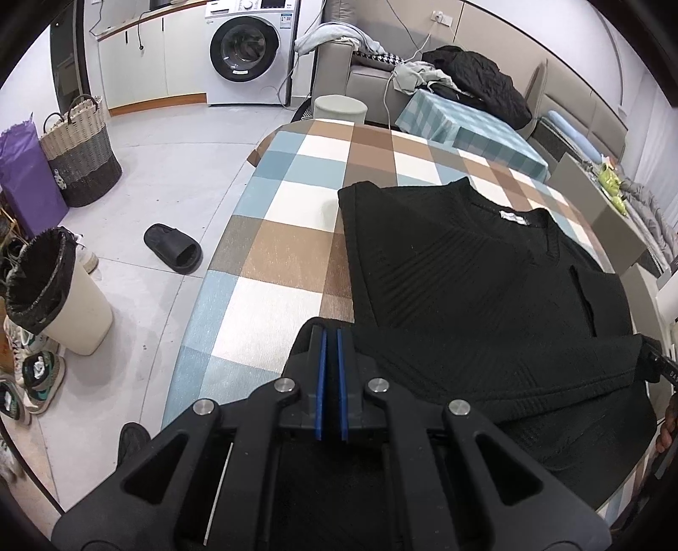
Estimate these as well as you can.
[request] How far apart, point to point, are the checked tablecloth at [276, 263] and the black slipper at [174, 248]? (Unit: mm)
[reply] Straight line: 733 mm.
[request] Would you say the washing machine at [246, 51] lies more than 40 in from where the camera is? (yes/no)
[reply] yes
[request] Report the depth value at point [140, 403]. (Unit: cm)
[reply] About 51.0 cm from the camera.
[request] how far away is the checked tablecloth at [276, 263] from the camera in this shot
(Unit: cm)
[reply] I'd say 22.8 cm.
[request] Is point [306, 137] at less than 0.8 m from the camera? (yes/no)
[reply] yes
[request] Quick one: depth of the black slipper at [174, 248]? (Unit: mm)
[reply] I'd say 775 mm.
